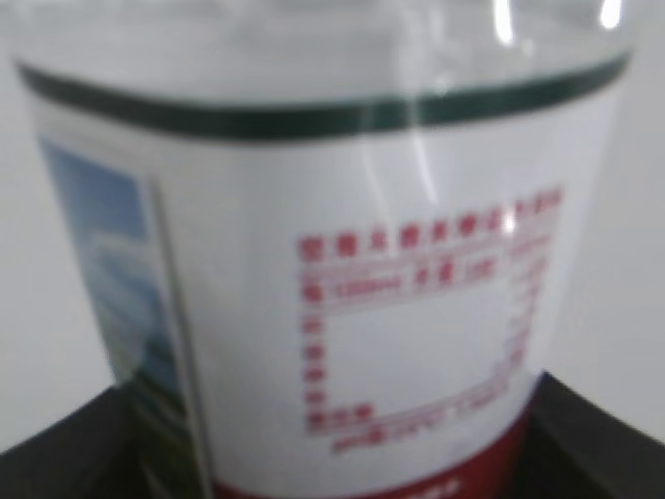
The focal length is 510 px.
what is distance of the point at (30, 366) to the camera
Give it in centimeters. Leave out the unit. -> 34.9
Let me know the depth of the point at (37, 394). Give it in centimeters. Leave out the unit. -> 34.7
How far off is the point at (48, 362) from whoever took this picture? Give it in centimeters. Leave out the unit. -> 35.0
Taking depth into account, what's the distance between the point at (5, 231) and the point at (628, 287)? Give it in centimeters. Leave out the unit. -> 40.7
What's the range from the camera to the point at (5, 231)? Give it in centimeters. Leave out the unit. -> 35.6
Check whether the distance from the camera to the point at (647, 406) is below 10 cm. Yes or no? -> no
